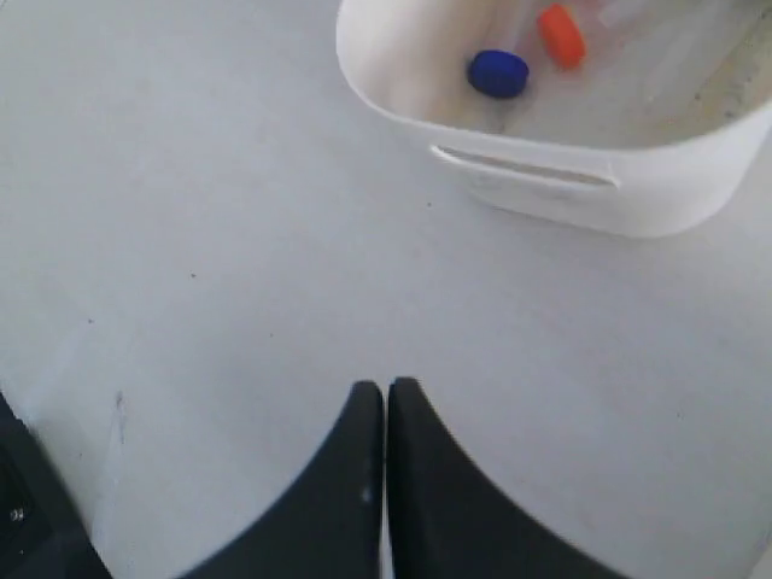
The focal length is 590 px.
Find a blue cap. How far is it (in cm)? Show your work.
Location: (497, 72)
Endpoints: (466, 66), (526, 81)
Apparent span = √((526 − 466)² + (81 − 66)²) = 62 px
Real span ≈ 3.7 cm
Depth = focal length × real span ÷ apparent span = 590 × 3.7 ÷ 62 = 35.2 cm
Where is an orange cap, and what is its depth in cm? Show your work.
Location: (560, 34)
Endpoints: (544, 47), (578, 28)
Apparent span = √((578 − 544)² + (47 − 28)²) = 39 px
Real span ≈ 2.2 cm
Depth = focal length × real span ÷ apparent span = 590 × 2.2 ÷ 39 = 33.3 cm
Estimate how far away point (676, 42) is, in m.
0.344
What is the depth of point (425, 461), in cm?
8.6
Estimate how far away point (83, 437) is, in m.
0.443
